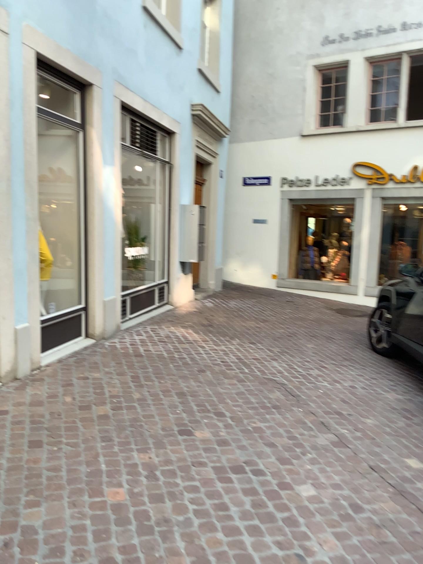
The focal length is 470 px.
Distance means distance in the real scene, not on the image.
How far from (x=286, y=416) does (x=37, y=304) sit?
222cm

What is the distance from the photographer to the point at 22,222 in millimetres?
3697

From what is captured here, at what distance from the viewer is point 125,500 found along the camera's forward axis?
7.46 ft

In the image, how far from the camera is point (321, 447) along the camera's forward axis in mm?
3104

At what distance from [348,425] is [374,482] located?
2.70 ft

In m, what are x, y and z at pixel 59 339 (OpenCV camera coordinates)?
(-1.45, 0.56, 4.43)

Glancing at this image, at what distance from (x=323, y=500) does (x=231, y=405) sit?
125 cm

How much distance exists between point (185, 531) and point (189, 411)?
4.30 ft

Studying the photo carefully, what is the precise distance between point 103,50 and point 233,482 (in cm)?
430

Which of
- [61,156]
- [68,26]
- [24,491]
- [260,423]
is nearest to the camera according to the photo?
[24,491]

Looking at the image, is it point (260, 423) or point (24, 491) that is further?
point (260, 423)

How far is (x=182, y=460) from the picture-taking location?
2.71 m

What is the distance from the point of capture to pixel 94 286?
194 inches

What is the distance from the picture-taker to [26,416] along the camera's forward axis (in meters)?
3.11

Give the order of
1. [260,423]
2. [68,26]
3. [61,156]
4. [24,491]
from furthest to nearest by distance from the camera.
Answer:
[61,156] → [68,26] → [260,423] → [24,491]

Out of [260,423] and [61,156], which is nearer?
[260,423]

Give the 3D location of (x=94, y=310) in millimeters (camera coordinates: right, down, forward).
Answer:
(-1246, 321, 4949)

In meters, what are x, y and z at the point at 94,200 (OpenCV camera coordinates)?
(-1.22, -0.83, 4.86)

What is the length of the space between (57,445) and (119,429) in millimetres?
403

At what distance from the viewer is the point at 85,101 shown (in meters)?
4.72

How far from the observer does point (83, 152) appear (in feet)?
15.8

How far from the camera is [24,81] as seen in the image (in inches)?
142
